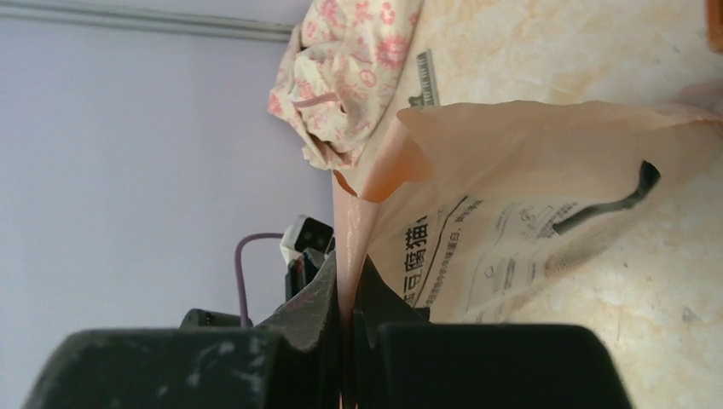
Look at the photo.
quick q: the surface at [260, 101] farther from cam than the surface at [480, 111]?
yep

Please tell me the depth of the surface at [216, 196] as seen from the camera.
0.775 m

Give the 3D distance separating the surface at [480, 111] and the surface at [240, 229].
0.747 m

